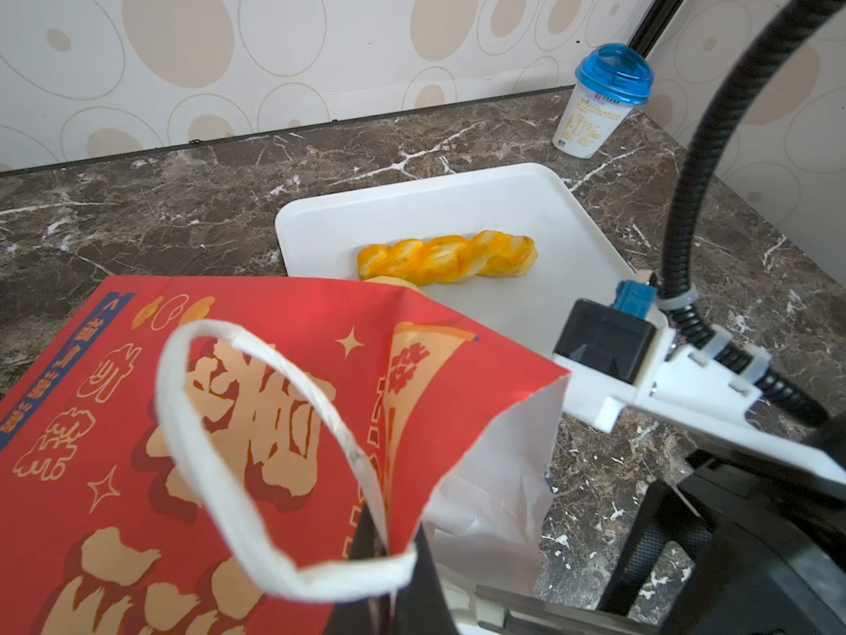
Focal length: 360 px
Q: In a horizontally flipped copy of this photo, is the white handle to the right or left of the blue-lidded cup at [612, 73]?
A: Right.
Q: If we want the white handle and the blue-lidded cup less likely to touch, which way should the white handle be nudged sideways in the picture, left or right?
A: Left.
